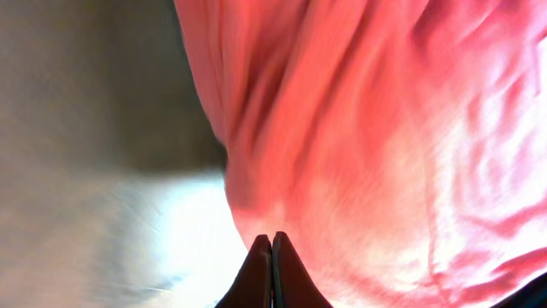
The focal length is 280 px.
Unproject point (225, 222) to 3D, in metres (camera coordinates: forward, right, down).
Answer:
(0.138, -0.023, 0.033)

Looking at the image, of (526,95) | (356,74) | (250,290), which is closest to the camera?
(250,290)

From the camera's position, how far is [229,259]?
0.143 m

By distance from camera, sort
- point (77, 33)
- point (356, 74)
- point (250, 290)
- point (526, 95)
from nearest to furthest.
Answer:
point (250, 290), point (77, 33), point (356, 74), point (526, 95)

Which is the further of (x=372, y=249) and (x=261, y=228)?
(x=372, y=249)

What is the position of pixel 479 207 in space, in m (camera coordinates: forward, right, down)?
(0.167, 0.121, 0.031)

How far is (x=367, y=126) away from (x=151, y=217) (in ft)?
0.372

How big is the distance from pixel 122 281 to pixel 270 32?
13.6 cm

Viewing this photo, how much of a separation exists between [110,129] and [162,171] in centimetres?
2.8

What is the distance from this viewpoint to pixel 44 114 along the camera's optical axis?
0.114 m

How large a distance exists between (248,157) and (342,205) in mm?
57

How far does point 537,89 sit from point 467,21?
0.060 m

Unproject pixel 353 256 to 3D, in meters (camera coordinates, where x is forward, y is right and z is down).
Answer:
(0.156, 0.044, 0.056)

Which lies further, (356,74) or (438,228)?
(438,228)

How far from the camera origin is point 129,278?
0.447 feet

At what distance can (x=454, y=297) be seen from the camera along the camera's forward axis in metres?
0.179

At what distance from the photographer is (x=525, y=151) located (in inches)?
6.45

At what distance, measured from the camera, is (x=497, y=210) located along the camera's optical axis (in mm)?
170

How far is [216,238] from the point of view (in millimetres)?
140

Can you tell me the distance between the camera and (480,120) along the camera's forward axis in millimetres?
155

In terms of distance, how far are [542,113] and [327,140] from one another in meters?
0.128

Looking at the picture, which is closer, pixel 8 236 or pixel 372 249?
pixel 8 236

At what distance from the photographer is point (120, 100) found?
118mm
